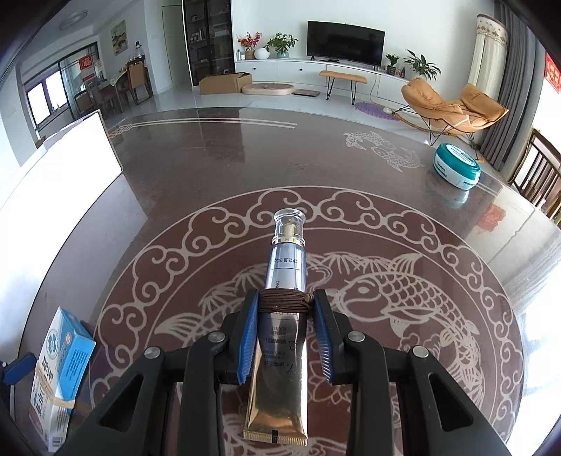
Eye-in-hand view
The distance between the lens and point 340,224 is 0.167 meters.
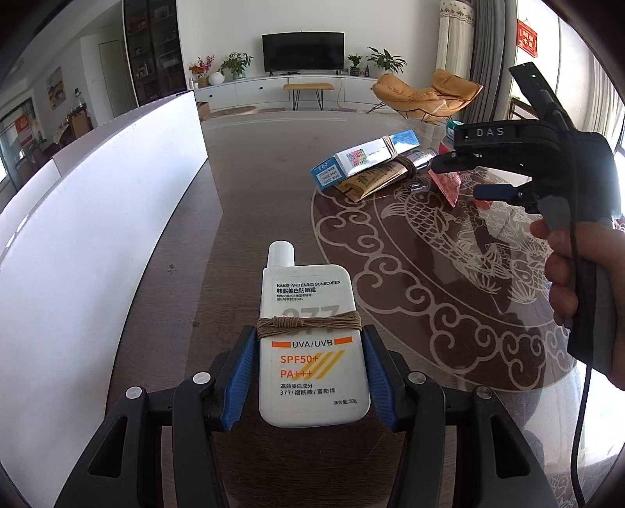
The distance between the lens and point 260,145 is 0.296 meters.
